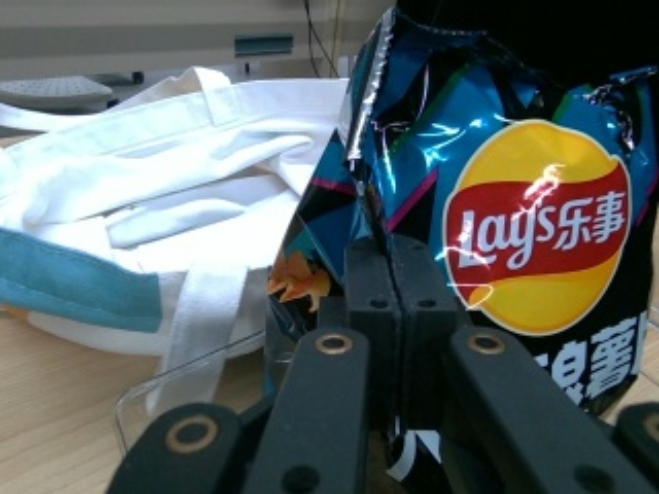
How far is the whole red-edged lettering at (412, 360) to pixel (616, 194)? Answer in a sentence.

I can't find the whole red-edged lettering in this picture.

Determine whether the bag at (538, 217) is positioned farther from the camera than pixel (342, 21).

no

